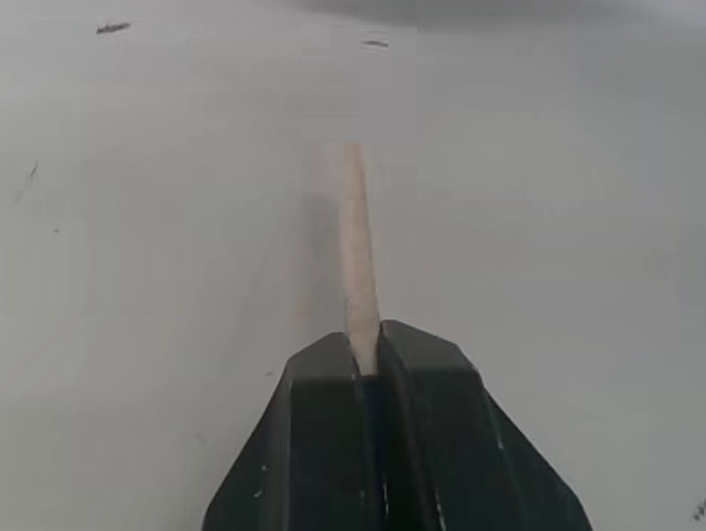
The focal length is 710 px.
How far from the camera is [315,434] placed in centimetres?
6.8

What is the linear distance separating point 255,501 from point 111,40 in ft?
0.470

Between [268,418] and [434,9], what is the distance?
143 millimetres

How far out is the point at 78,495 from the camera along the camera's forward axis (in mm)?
103

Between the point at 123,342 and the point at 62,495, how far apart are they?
28 millimetres

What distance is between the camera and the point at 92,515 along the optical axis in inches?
4.01

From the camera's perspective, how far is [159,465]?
0.107m

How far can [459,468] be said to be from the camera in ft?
0.212

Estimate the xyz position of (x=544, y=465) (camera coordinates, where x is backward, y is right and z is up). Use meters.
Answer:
(-0.067, 0.018, -0.019)

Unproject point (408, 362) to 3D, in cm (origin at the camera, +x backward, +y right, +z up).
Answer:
(-7.7, 0.6, -1.0)

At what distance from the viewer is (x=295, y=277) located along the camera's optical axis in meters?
0.131

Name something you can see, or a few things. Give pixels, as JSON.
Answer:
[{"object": "lace", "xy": [349, 244]}]

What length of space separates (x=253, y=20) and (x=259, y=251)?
7.6 cm

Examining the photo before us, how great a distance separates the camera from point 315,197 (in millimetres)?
143

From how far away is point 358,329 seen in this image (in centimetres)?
10.8
